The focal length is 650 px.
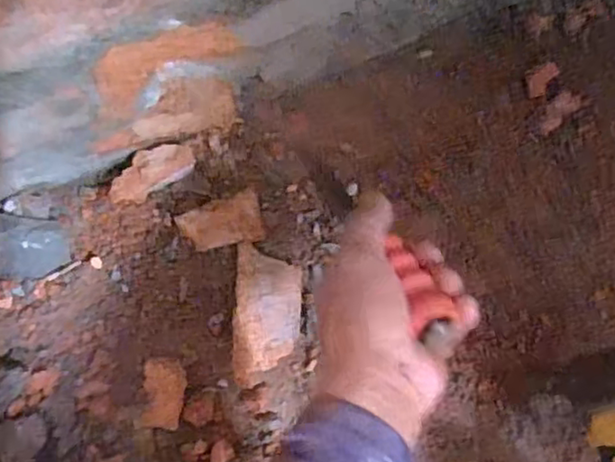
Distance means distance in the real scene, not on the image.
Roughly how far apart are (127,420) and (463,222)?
32.2 centimetres

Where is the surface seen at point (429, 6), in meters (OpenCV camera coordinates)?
(0.102, -0.187, 0.547)

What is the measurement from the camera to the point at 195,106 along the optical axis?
21.39 inches

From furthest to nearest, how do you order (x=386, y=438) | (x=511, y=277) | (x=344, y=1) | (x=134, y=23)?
(x=511, y=277), (x=344, y=1), (x=134, y=23), (x=386, y=438)

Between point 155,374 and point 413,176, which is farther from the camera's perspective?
point 413,176

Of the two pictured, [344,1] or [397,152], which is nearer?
[344,1]

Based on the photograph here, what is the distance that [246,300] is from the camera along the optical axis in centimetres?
53.1

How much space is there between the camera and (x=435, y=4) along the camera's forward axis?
0.546 meters

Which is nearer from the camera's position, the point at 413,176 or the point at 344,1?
the point at 344,1

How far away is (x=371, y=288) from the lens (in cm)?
34.3

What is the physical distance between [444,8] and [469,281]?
0.233m

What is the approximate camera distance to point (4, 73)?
41.4 centimetres

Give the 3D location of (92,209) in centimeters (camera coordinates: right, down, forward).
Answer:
(-18.1, -1.8, 55.1)

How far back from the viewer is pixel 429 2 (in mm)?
540

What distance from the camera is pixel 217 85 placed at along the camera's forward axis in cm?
53.8

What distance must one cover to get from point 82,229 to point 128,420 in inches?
6.38

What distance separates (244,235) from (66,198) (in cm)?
15.4

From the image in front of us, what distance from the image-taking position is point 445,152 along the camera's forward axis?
22.98 inches

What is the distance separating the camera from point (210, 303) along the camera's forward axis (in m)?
0.560

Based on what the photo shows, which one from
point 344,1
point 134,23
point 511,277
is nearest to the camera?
point 134,23

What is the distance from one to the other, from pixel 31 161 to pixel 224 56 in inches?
6.67

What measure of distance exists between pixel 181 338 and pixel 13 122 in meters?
0.215

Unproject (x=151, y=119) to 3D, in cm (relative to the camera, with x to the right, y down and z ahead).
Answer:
(-12.7, -9.1, 53.2)
